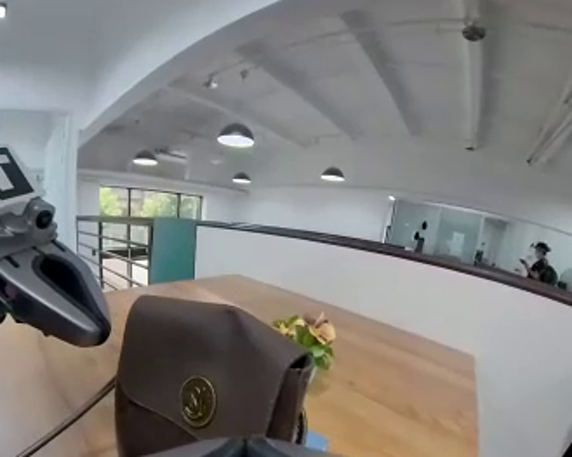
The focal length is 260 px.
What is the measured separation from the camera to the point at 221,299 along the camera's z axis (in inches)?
32.59

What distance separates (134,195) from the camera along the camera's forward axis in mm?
5264

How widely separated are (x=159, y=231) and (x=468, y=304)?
6.266ft

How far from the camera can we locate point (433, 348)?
68.4 centimetres

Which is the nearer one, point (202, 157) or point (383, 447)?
point (383, 447)

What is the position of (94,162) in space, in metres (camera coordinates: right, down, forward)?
(-3.751, -1.559, 4.684)

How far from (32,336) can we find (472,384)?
3.341ft

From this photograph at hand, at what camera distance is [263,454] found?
0.234 ft

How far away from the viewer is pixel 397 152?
19.748ft

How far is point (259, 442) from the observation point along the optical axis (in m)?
0.077

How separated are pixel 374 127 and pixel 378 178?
111.7 cm

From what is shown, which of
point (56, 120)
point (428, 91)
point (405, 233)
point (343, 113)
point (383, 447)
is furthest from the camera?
point (405, 233)

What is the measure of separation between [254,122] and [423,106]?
121.52 inches

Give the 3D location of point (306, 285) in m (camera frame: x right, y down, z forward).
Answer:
(0.087, 0.226, 1.045)

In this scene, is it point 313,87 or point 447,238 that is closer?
point 313,87

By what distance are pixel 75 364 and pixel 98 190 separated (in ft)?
18.793

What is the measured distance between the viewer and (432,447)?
0.921ft

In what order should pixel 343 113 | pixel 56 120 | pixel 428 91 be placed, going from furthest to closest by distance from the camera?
pixel 343 113 > pixel 428 91 > pixel 56 120

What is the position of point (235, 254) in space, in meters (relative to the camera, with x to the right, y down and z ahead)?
(-0.248, 0.123, 1.289)

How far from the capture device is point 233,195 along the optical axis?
6.603m

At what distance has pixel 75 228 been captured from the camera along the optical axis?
300.8 centimetres

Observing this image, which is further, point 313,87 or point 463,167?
point 463,167

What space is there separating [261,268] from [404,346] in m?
0.704
